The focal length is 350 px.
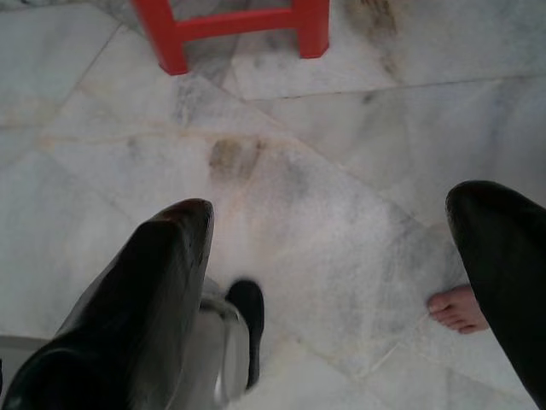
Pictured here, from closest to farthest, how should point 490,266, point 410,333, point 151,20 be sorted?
point 490,266 → point 151,20 → point 410,333

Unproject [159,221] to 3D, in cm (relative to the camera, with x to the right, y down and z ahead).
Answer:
(-2.6, 0.5, 7.7)

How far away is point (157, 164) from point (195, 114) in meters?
0.125

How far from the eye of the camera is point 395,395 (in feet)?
2.029

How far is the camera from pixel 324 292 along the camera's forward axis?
2.095ft

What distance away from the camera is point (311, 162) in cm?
66.7

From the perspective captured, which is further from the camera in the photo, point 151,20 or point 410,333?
point 410,333

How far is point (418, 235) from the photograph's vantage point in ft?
2.123

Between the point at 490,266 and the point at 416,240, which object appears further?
the point at 416,240

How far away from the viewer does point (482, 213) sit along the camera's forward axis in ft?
0.266

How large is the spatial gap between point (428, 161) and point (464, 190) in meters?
0.627

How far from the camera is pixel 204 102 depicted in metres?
0.687

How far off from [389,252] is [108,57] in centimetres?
68.2

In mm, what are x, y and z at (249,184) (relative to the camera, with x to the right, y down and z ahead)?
(-48, -30, 666)

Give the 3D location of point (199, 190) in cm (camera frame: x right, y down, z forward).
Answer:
(-14.6, -2.1, 66.7)

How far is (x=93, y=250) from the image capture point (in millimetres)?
655

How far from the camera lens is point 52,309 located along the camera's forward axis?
642 millimetres

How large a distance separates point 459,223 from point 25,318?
0.784m

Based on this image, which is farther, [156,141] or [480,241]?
[156,141]

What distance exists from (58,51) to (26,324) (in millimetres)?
546

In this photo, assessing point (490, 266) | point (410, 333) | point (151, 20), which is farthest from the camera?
point (410, 333)

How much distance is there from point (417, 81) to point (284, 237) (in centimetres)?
40.8

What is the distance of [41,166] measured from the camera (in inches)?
26.64
